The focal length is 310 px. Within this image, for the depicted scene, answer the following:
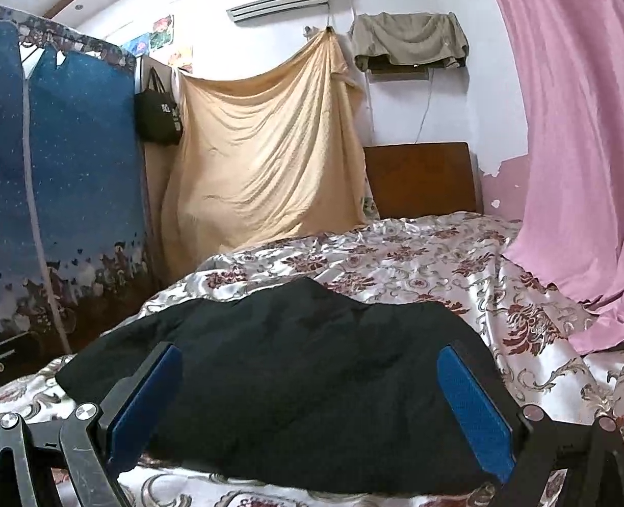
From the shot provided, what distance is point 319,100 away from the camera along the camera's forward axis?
176.9 centimetres

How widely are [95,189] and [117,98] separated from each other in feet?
1.761

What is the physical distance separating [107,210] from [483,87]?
82.86 inches

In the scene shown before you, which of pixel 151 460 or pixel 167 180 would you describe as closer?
pixel 151 460

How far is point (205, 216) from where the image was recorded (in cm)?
154.7

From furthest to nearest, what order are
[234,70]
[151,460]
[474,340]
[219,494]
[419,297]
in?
[234,70]
[419,297]
[474,340]
[151,460]
[219,494]

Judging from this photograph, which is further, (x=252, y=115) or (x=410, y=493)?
(x=252, y=115)

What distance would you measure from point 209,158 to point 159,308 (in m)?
1.269

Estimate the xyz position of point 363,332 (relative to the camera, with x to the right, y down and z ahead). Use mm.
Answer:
(60, 93, 358)

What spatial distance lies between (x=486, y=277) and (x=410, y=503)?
2.069 feet

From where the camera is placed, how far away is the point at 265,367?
295 millimetres

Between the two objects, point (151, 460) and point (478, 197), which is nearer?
point (151, 460)

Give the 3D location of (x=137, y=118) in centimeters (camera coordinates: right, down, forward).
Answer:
(-91.1, -71.2, 135.9)

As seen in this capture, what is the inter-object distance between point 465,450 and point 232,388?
8.80 inches

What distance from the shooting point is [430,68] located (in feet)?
5.846

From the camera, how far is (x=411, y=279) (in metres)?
0.857

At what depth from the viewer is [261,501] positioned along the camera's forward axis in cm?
17.5

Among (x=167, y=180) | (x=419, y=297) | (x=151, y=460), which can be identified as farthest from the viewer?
(x=167, y=180)

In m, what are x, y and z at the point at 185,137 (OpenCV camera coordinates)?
(-0.755, -0.701, 1.690)

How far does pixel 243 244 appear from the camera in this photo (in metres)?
1.534

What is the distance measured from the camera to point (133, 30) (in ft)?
6.853

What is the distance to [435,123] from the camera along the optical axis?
6.100 ft

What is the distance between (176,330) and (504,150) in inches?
67.99
